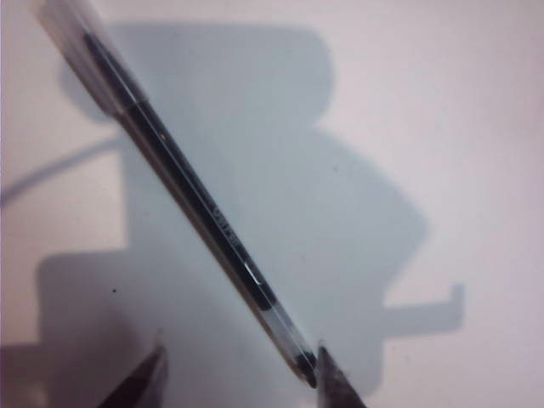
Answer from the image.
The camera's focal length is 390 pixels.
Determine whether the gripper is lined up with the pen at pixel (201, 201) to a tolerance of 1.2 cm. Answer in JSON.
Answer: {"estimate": false}
